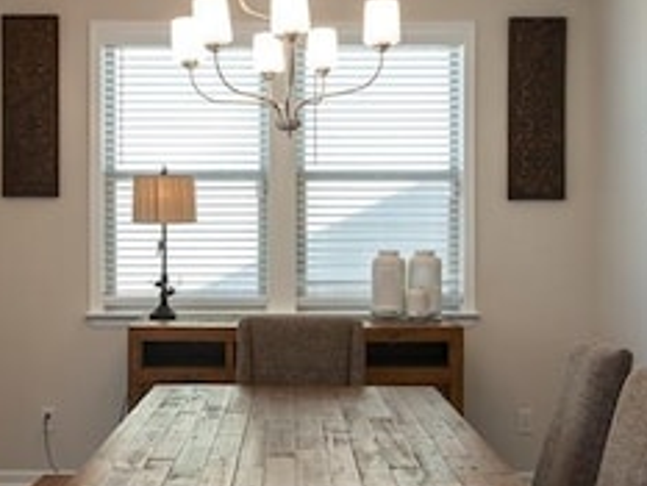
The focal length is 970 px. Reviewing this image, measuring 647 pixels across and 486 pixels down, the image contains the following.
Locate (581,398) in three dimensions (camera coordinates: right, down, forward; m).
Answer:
(0.69, 0.42, 2.66)

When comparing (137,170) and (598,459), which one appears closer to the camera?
(598,459)

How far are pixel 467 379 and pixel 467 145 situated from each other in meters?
1.17

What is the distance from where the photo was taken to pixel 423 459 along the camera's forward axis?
94.9 inches

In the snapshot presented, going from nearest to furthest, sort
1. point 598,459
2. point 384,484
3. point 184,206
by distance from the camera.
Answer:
point 384,484 → point 598,459 → point 184,206

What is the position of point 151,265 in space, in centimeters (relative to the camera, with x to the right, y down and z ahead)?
(-88, 11, 487)

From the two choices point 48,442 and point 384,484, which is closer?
point 384,484

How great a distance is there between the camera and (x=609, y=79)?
4718mm

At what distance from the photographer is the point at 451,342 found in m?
4.49

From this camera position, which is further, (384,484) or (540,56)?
(540,56)

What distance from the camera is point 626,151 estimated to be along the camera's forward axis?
4.51 metres

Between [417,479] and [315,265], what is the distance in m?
2.74

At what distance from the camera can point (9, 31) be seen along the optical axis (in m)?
4.73

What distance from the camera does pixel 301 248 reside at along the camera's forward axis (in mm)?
4897

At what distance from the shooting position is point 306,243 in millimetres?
4907

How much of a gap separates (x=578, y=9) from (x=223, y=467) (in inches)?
137

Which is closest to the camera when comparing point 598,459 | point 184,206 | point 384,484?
point 384,484

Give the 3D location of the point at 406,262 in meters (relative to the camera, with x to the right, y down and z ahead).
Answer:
(0.41, 0.10, 4.84)

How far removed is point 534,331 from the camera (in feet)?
16.1

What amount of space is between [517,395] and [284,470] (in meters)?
2.84

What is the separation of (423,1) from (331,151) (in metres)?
0.87

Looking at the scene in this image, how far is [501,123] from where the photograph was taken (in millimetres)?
4892

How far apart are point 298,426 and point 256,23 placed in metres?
2.59
